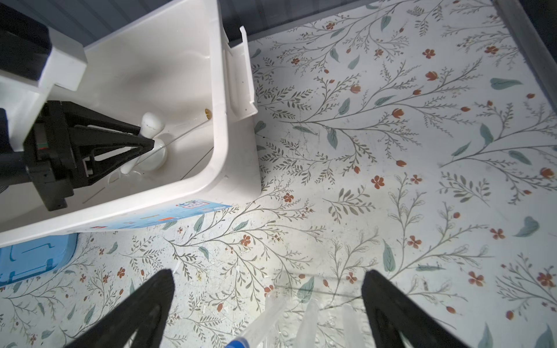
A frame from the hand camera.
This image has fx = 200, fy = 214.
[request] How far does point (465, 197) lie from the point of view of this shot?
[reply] 23.8 centimeters
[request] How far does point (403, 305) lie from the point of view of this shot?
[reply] 7.2 centimeters
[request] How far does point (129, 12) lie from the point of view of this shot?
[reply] 41.3 centimeters
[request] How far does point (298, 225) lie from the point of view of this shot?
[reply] 28.6 centimeters
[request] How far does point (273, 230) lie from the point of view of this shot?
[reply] 29.4 centimeters
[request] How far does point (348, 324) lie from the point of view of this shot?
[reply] 23.2 centimeters
